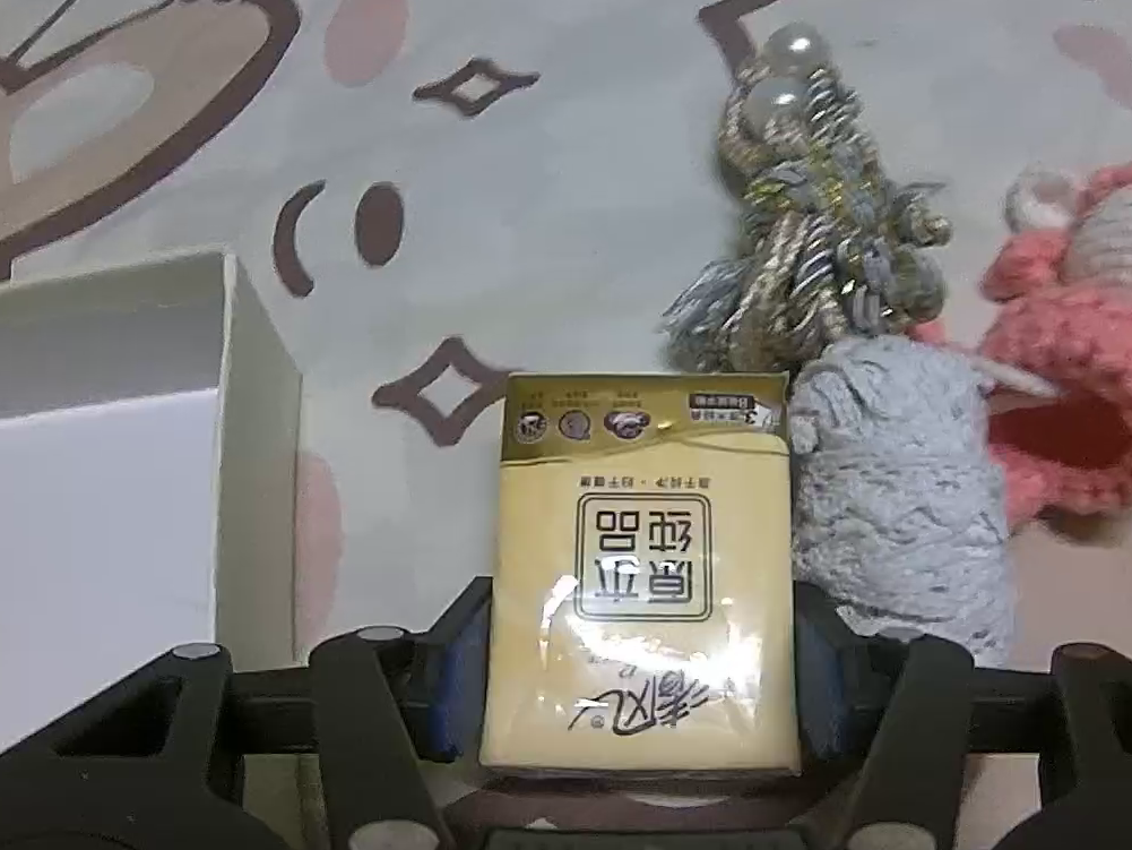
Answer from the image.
Is the white box located at column 94, row 440's pixel x-coordinate greater than half the image width? -> No
Rotating the image by a half turn, which half holds the white box located at column 94, row 440, right or left? -> Right
